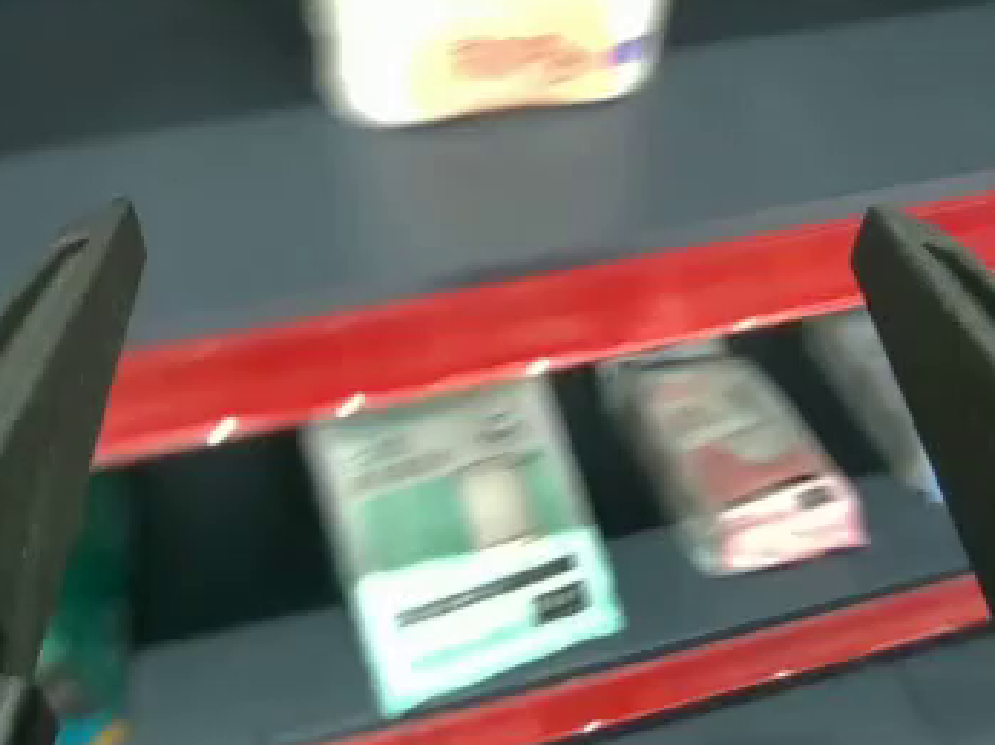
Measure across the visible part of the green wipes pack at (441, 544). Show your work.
Real span ≈ 17.7 cm
Endpoints: (344, 573), (584, 503)
Span in pixels = √((584 - 344)² + (573 - 503)²) = 250 px
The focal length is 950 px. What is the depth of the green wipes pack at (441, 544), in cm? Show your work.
Distance = focal length × real span / span in pixels = 950 × 17.7 / 250 = 67.3 cm
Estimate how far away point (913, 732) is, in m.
1.01
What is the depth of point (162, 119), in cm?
46.1
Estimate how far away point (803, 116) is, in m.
0.43
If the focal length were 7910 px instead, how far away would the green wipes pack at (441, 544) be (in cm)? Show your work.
Distance = focal length × real span / span in pixels = 7910 × 17.7 / 250 = 560.0 cm
